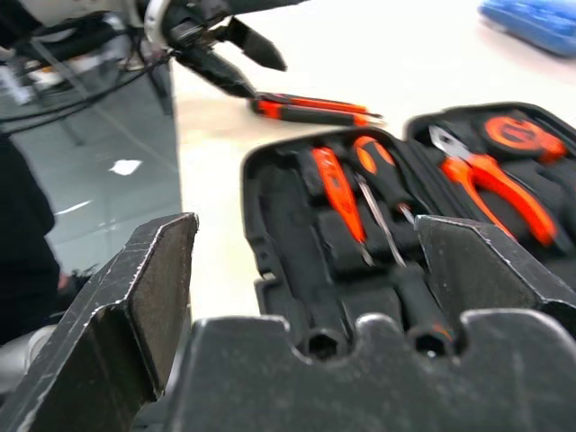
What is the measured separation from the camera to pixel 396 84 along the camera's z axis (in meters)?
0.42

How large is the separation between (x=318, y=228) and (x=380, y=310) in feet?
0.26

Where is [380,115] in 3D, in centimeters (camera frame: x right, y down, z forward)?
(10.1, -10.5, 37.6)

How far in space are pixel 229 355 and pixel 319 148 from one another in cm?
29.5

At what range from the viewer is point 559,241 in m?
0.24

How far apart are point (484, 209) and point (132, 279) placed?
25.7 cm

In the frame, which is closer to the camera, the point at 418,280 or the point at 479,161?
the point at 418,280

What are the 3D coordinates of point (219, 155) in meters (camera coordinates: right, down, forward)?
(-0.066, -0.061, 0.361)

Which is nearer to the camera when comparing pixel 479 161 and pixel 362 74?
pixel 479 161

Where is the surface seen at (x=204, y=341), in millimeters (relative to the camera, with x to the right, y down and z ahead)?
(-11, 17, 49)

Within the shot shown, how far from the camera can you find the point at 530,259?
0.214 feet

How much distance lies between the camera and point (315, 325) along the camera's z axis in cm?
21.7

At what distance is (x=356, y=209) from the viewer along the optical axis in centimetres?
27.8

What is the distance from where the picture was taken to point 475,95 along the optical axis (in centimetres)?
38.4

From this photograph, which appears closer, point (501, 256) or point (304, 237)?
point (501, 256)

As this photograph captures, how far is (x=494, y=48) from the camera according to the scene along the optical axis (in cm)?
46.0

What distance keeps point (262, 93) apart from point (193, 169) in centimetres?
12.3

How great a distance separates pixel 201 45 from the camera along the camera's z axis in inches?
13.58

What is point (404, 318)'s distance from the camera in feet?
0.71

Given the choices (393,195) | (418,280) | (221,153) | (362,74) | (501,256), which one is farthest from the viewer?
(362,74)

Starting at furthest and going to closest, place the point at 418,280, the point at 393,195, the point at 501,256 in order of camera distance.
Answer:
1. the point at 393,195
2. the point at 418,280
3. the point at 501,256

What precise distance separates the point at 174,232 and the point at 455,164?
0.27 meters

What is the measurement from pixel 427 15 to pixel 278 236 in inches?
19.28
